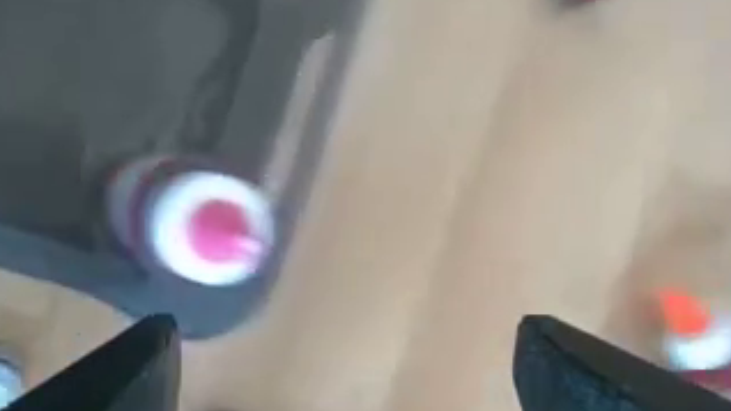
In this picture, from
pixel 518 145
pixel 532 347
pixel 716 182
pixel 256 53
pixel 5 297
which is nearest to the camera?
pixel 532 347

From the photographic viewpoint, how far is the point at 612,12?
0.349m

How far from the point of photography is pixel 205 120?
274 mm

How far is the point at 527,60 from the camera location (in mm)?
333

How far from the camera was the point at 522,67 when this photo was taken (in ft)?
1.088

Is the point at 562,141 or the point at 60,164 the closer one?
the point at 60,164

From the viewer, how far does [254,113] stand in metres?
0.282

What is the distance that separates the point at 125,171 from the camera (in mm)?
251

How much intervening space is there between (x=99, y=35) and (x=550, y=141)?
19.5 centimetres

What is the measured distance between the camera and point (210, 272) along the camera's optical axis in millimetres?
190

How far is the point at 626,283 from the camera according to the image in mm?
363

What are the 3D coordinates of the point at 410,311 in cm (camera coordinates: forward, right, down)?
(31.6, 1.7, 4.4)

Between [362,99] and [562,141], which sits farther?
[562,141]

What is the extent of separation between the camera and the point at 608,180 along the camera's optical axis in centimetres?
35.4

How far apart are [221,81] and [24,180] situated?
0.080m

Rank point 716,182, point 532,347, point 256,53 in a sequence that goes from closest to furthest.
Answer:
point 532,347 < point 256,53 < point 716,182

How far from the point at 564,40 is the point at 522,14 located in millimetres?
24

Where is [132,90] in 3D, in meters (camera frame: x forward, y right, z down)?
(0.261, -0.084, -0.041)

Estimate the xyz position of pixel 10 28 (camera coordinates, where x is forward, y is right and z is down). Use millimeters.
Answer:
(242, -121, -60)

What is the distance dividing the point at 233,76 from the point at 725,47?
0.790ft

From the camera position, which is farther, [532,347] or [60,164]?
[60,164]

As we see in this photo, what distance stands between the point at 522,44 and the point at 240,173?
0.445 feet

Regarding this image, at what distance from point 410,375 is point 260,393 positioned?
6.5 centimetres
